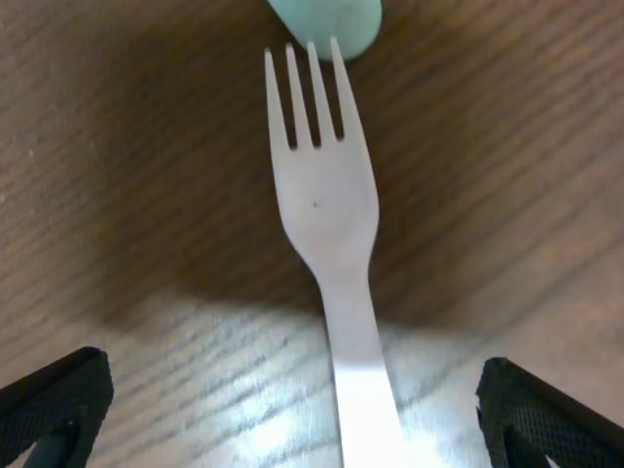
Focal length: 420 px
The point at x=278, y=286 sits 11.8 centimetres from the camera.
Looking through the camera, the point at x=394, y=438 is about 12.0 centimetres away.
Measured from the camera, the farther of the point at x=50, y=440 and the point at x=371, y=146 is the point at x=371, y=146.
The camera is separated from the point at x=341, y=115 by 11.0 centimetres.
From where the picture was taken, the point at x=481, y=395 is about 9.7 centimetres away.
